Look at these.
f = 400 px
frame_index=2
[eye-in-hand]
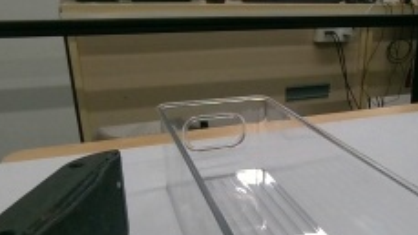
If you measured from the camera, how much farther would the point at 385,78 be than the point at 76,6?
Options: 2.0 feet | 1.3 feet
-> 1.3 feet
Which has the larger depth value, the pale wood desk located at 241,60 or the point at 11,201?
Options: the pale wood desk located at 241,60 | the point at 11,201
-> the pale wood desk located at 241,60
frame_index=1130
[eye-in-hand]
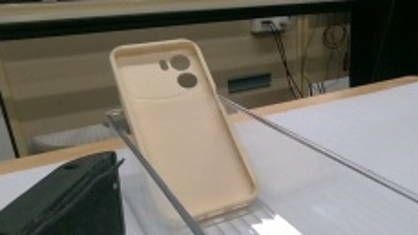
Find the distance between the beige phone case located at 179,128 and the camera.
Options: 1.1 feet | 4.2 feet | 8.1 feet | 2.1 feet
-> 1.1 feet
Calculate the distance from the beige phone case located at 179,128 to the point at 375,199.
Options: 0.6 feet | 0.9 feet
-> 0.6 feet
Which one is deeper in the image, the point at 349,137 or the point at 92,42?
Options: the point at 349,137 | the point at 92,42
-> the point at 92,42
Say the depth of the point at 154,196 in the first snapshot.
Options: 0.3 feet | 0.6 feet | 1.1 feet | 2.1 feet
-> 1.1 feet
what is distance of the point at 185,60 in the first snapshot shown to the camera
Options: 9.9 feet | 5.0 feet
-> 5.0 feet
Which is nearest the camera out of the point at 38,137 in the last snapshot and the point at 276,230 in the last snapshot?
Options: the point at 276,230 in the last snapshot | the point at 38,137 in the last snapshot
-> the point at 276,230 in the last snapshot
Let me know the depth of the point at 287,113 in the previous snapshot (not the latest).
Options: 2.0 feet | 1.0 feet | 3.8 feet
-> 1.0 feet
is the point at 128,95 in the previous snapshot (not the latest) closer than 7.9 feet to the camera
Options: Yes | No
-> Yes
